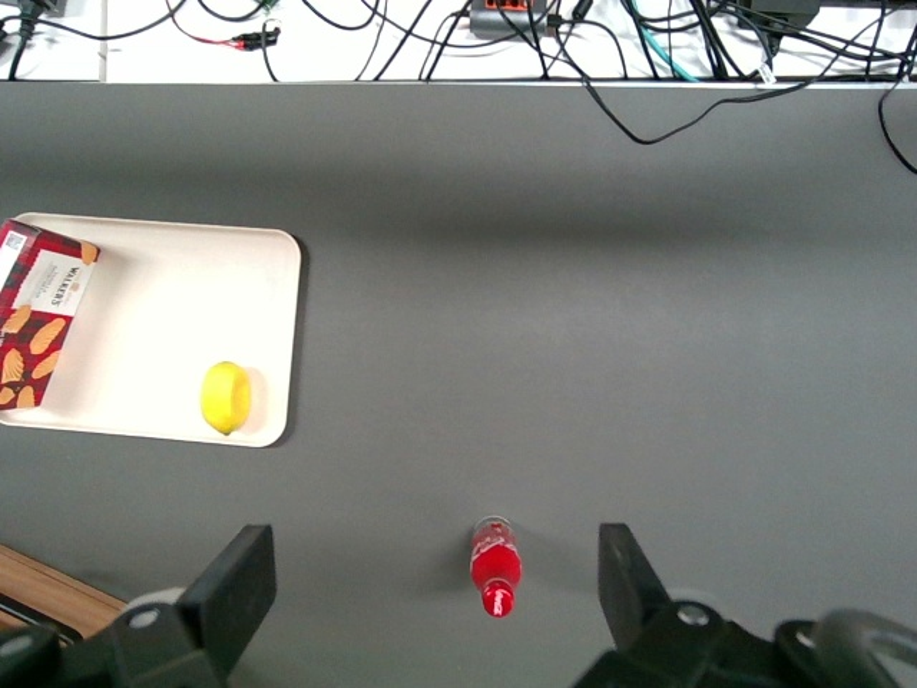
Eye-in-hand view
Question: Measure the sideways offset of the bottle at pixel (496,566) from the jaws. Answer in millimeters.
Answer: 37 mm right.

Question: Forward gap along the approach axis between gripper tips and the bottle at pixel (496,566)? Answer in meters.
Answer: About 0.335 m.

